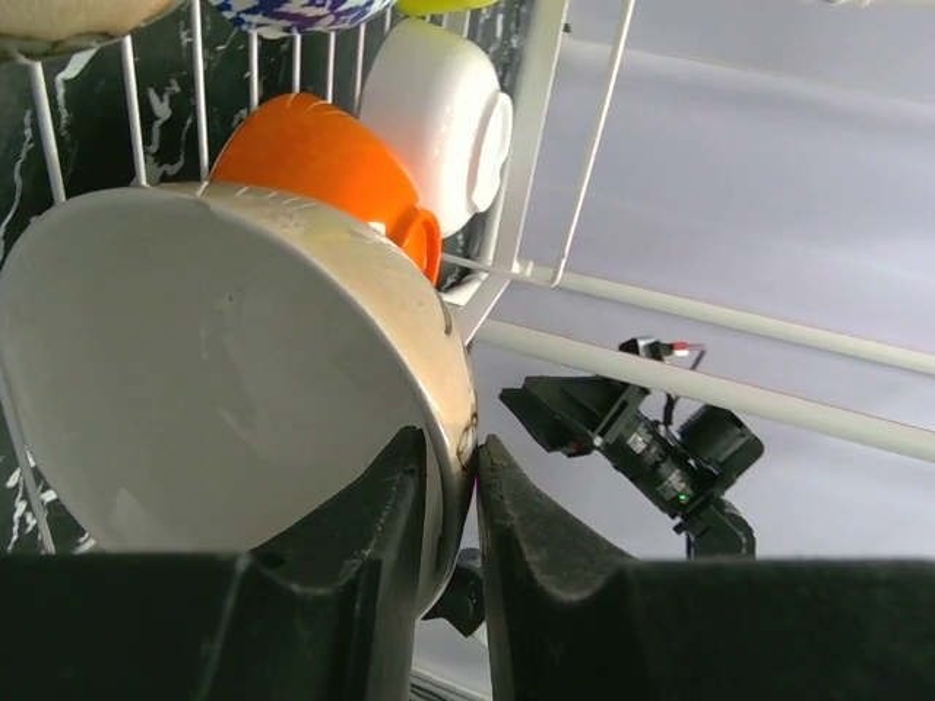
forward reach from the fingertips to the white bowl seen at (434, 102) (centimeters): 18.2
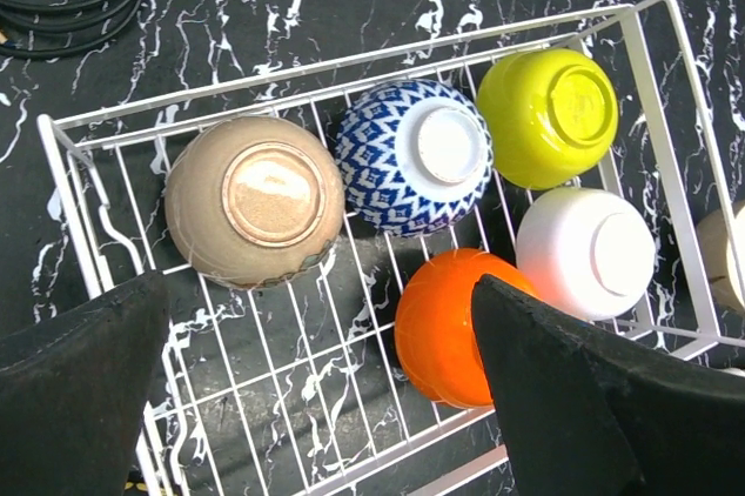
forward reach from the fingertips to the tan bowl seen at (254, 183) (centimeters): 10.8
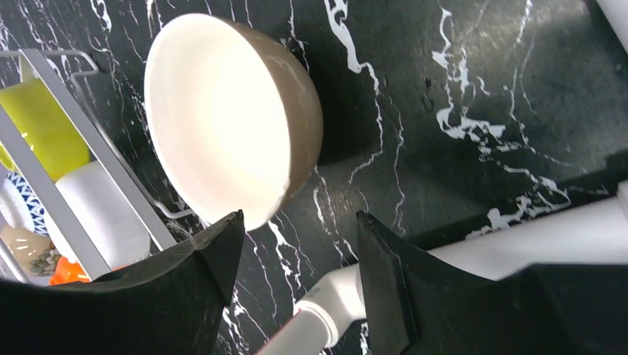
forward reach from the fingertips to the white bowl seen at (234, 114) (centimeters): 9.0
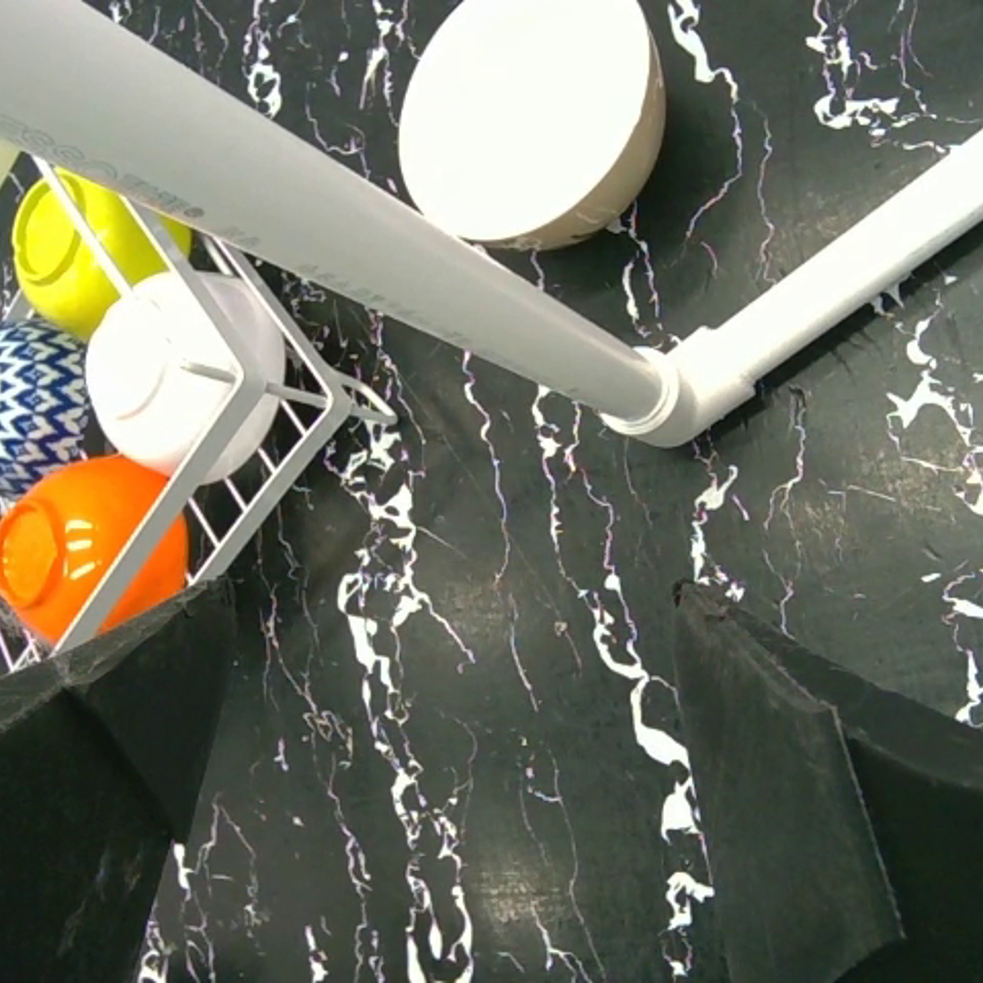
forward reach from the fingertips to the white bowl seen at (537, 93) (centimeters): 27.1
